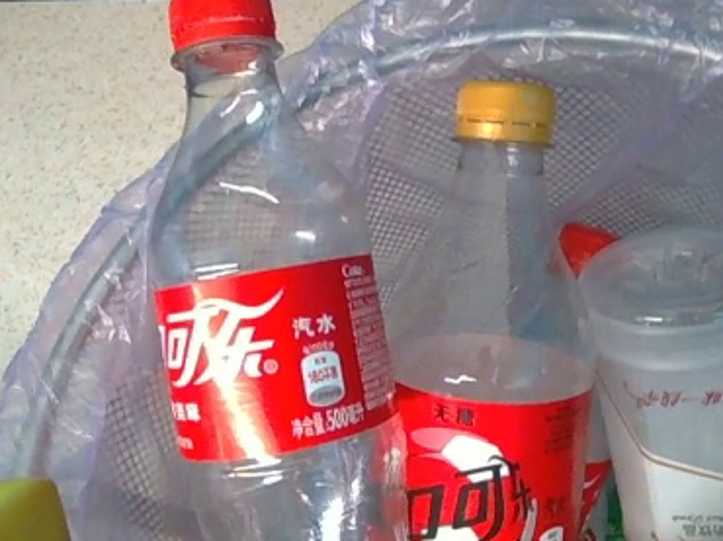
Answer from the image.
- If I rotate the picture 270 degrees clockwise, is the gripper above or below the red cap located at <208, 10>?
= above
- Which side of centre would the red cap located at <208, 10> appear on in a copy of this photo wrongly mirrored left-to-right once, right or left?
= right
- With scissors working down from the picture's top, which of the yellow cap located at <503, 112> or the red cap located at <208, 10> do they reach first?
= the red cap
